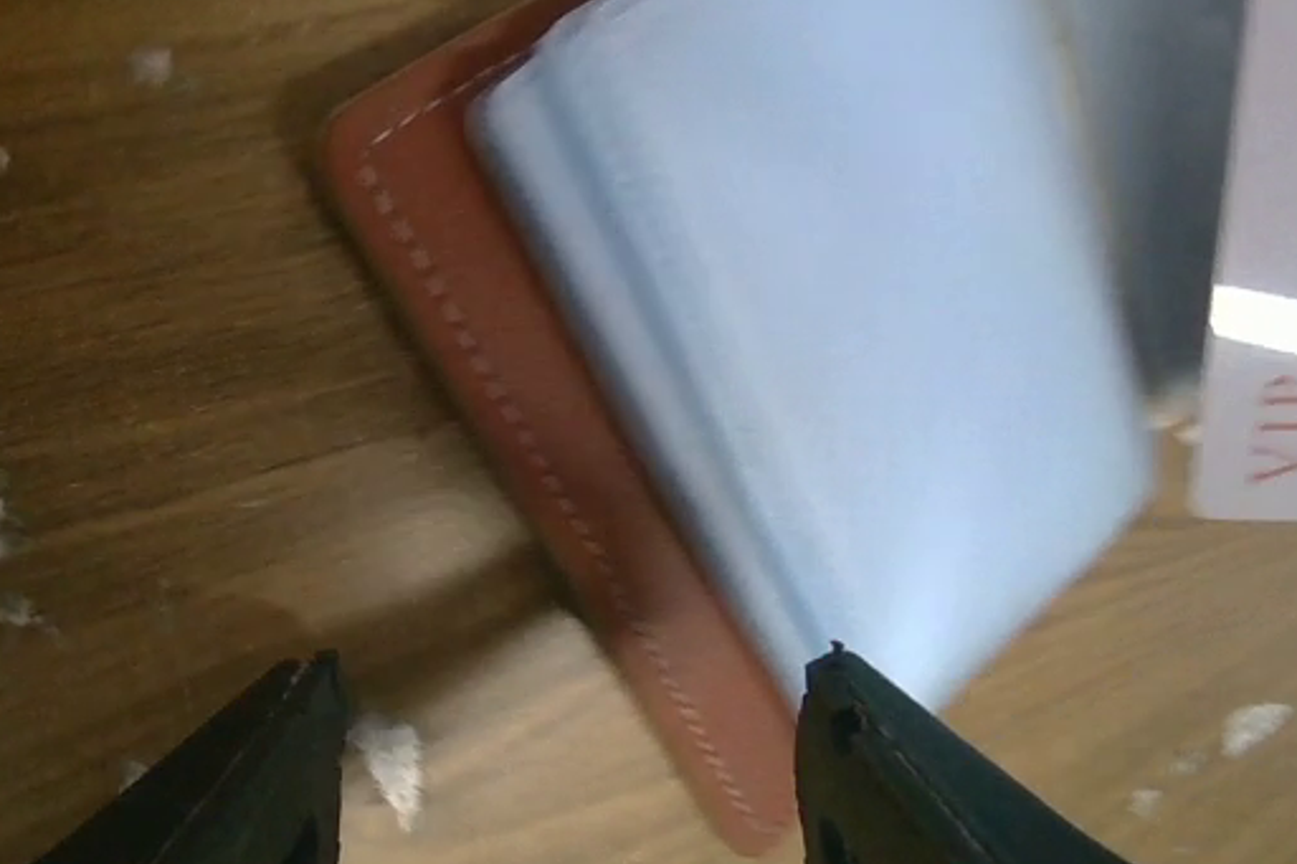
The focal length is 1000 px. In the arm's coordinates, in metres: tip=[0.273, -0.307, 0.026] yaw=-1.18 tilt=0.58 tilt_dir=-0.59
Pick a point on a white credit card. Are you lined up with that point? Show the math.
White credit card: at (1288, 381)
Spot straight below the gripper: (506, 666)
Error right in the image ≈ 0.089 m
Error up in the image ≈ 0.028 m
Image right, in the arm's axes = (cos(yaw), sin(yaw)) = (cos(-1.18), sin(-1.18)) = (0.381, -0.925)
Image up, in the arm's axes = (-sin(yaw), cos(yaw)) = (0.925, 0.381)
Move = error right * image right + error up * image up = 0.089 * (0.381, -0.925) + 0.028 * (0.925, 0.381) = (0.060, -0.072) m
New position = tip + move = (0.273, -0.307) + (0.060, -0.072) = (0.333, -0.379) m
Distance to move = sqrt(0.060^2 + (-0.072)^2) = 0.094 m
Lined up (within 0.02 m)? 0.094 >= 0.02, so no
